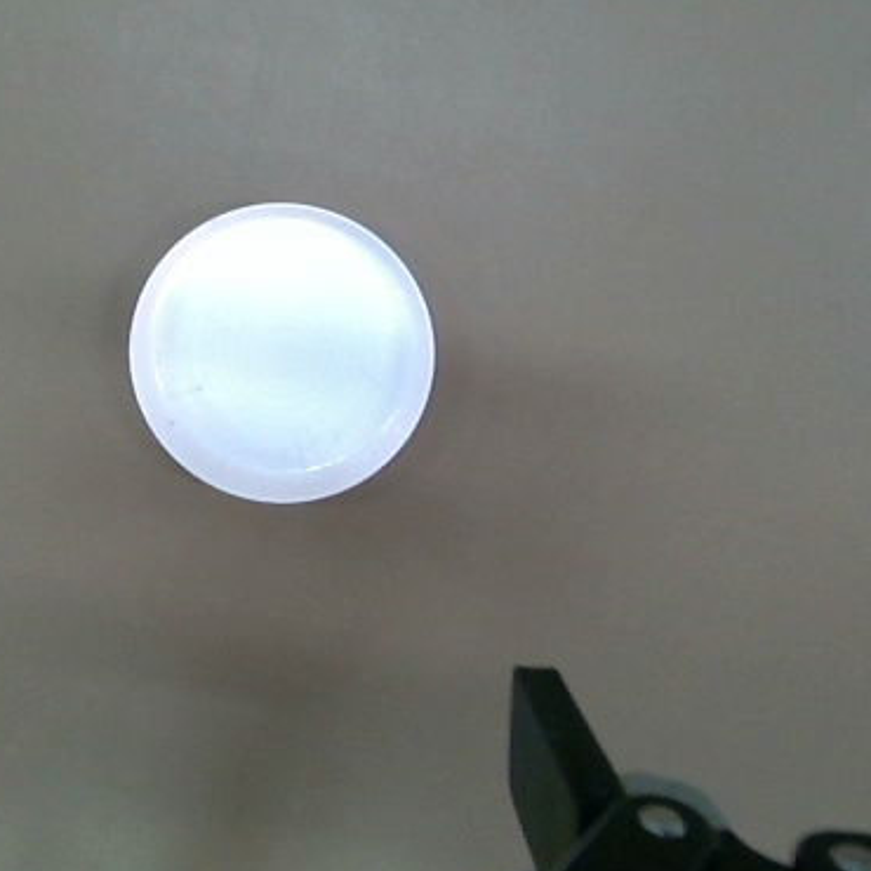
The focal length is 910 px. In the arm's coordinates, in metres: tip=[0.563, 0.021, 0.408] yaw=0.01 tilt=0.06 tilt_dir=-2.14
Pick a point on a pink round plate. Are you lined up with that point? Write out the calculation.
Pink round plate: pixel (281, 354)
Going straight down, the gripper lands at: (308, 346)
Gap right in the picture ≈ -0.017 m
Gap up in the picture ≈ -0.005 m
Picture right, in the arm's axes = (cos(yaw), sin(yaw)) = (cos(0.01), sin(0.01)) = (1.000, 0.010)
Picture up, in the arm's axes = (-sin(yaw), cos(yaw)) = (-0.010, 1.000)
Move = gap right · picture right + gap up · picture up = -0.017 · (1.000, 0.010) + (-0.005) · (-0.010, 1.000) = (-0.017, -0.005) m
Target = tip + move = (0.563, 0.021) + (-0.017, -0.005) = (0.546, 0.016) m
Distance to move = √((-0.017)² + (-0.005)²) = 0.018 m
Lined up (within 0.02 m)? 0.018 < 0.02, so yes
